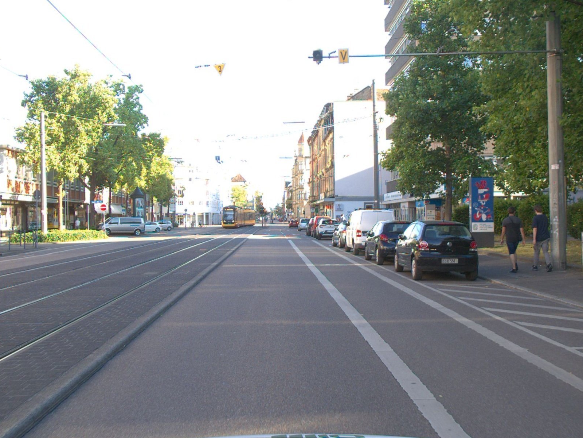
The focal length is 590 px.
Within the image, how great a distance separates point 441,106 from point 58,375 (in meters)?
26.5

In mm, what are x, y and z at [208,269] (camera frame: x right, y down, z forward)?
(-2478, 1436, 17470)

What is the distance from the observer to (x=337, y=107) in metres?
75.6

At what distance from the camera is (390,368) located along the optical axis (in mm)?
6439

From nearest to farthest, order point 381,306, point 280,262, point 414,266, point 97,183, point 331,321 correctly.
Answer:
point 331,321 < point 381,306 < point 414,266 < point 280,262 < point 97,183

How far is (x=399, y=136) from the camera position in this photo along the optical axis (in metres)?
31.9

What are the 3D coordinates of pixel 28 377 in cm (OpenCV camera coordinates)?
(-268, 154, 598)

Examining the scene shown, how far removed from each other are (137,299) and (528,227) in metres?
10.4

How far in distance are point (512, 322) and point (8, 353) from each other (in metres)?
7.16

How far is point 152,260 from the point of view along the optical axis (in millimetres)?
22844

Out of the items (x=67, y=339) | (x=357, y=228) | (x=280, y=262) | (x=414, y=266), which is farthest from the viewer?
(x=357, y=228)

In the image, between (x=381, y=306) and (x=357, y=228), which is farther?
(x=357, y=228)

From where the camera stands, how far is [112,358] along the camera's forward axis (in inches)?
261

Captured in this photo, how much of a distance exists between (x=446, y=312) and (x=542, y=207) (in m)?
7.80

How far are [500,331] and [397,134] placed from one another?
960 inches

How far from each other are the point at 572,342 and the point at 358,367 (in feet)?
10.5

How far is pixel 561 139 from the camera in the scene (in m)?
16.2

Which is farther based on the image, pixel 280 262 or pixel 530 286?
pixel 280 262

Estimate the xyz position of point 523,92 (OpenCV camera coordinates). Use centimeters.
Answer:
(727, -378, 1844)

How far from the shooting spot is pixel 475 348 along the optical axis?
7382 mm

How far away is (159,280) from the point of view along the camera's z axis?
15.1 m

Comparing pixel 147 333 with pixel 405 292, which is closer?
pixel 147 333

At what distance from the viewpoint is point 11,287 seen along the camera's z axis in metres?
14.3
